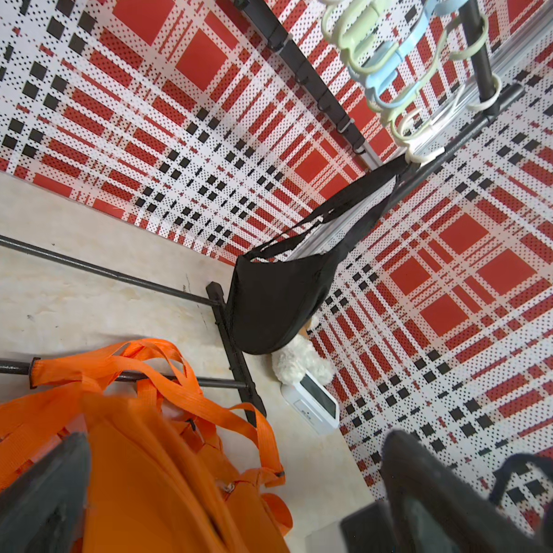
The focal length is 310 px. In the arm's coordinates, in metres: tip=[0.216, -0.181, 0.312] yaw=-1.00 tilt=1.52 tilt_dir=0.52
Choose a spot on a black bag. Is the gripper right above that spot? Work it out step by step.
Black bag: at (278, 292)
Where the gripper would land: below the image
Offset right in the image ~ 0.192 m
Offset up in the image ~ 0.386 m
Image right, in the arm's axes = (cos(yaw), sin(yaw)) = (cos(-1.00), sin(-1.00)) = (0.540, -0.841)
Image up, in the arm's axes = (-sin(yaw), cos(yaw)) = (0.841, 0.540)
Move = offset right * image right + offset up * image up = 0.192 * (0.540, -0.841) + 0.386 * (0.841, 0.540) = (0.428, 0.047) m
Goal = tip + move = (0.216, -0.181) + (0.428, 0.047) = (0.644, -0.134) m
Length of the move = sqrt(0.428**2 + 0.047**2) = 0.431 m
Lined up (within 0.02 m)? 0.431 >= 0.02, so no
